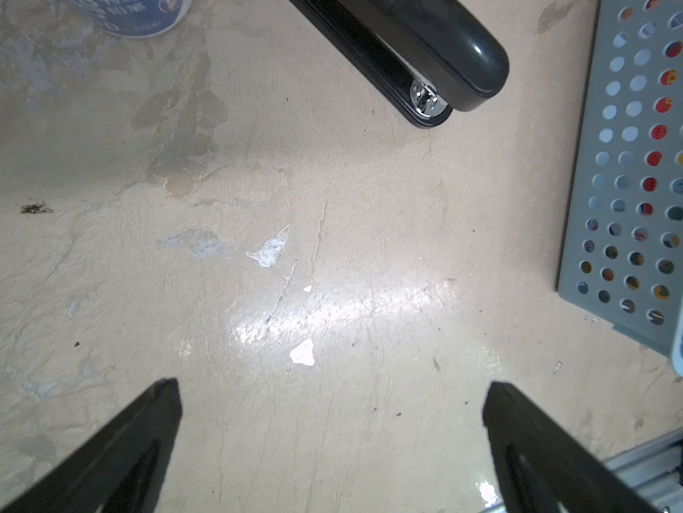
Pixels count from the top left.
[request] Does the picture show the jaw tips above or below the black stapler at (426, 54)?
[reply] Below.
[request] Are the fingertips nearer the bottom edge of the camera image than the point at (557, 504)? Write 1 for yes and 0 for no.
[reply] 0.
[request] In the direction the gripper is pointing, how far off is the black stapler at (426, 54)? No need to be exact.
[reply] Approximately 11 centimetres.
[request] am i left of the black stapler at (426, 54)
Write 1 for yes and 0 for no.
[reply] 1
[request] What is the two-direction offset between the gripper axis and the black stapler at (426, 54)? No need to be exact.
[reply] Right: 4 centimetres, up: 8 centimetres.
